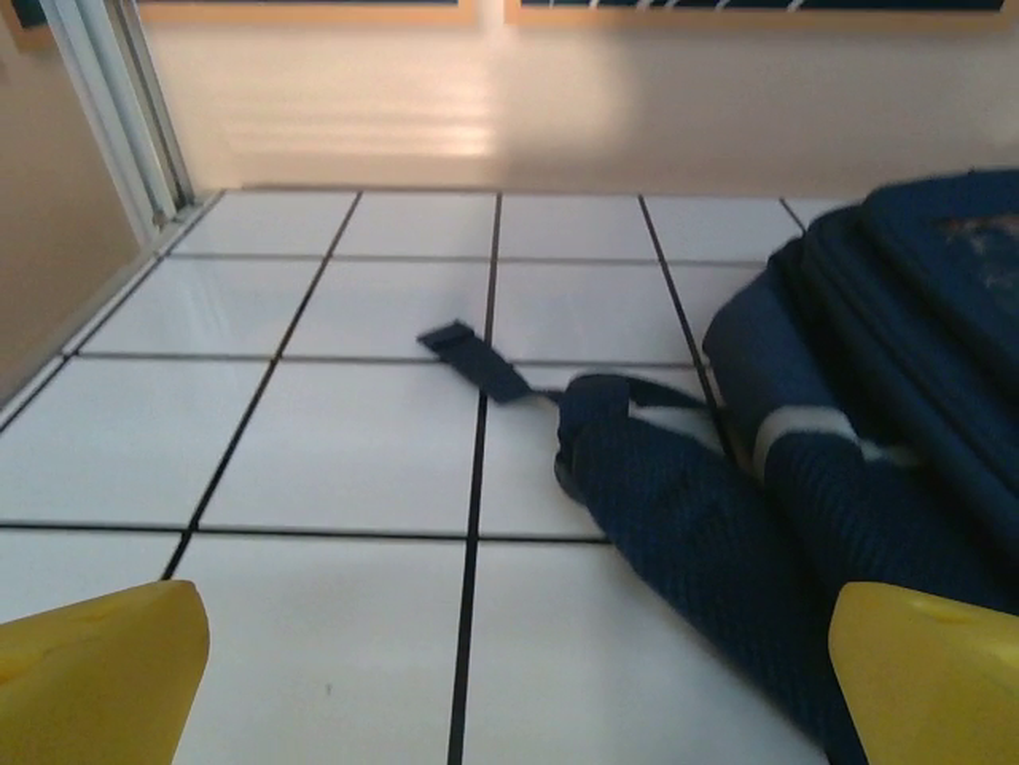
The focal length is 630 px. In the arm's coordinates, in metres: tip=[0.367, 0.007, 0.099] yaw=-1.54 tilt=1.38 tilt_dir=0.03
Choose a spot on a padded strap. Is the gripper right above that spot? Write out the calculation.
Padded strap: pixel (669, 496)
Spot straight below the gripper: below the image
Gap right in the image ≈ 0.052 m
Gap up in the image ≈ 0.085 m
Image right, in the arm's axes = (cos(yaw), sin(yaw)) = (cos(-1.54), sin(-1.54)) = (0.031, -1.000)
Image up, in the arm's axes = (-sin(yaw), cos(yaw)) = (1.000, 0.031)
Move = gap right × image right + gap up × image up = 0.052 × (0.031, -1.000) + 0.085 × (1.000, 0.031) = (0.087, -0.049) m
Target = tip + move = (0.367, 0.007) + (0.087, -0.049) = (0.454, -0.042) m
Distance to move = √(0.087² + (-0.049)²) = 0.100 m
Lined up (within 0.02 m)? 0.100 ≥ 0.02, so no
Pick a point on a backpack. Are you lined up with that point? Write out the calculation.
Backpack: pixel (892, 400)
Spot straight below the gripper: below the image
Gap right in the image ≈ 0.120 m
Gap up in the image ≈ 0.099 m
Image right, in the arm's axes = (cos(yaw), sin(yaw)) = (cos(-1.54), sin(-1.54)) = (0.031, -1.000)
Image up, in the arm's axes = (-sin(yaw), cos(yaw)) = (1.000, 0.031)
Move = gap right × image right + gap up × image up = 0.120 × (0.031, -1.000) + 0.099 × (1.000, 0.031) = (0.103, -0.117) m
Target = tip + move = (0.367, 0.007) + (0.103, -0.117) = (0.470, -0.110) m
Distance to move = √(0.103² + (-0.117)²) = 0.156 m
Lined up (within 0.02 m)? 0.156 ≥ 0.02, so no
